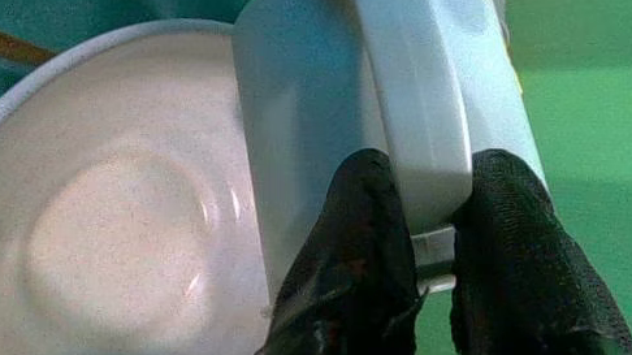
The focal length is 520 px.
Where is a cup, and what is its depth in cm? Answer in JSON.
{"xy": [386, 60], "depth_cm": 8.0}
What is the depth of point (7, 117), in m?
0.11
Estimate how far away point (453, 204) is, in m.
0.08
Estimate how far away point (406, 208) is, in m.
0.08
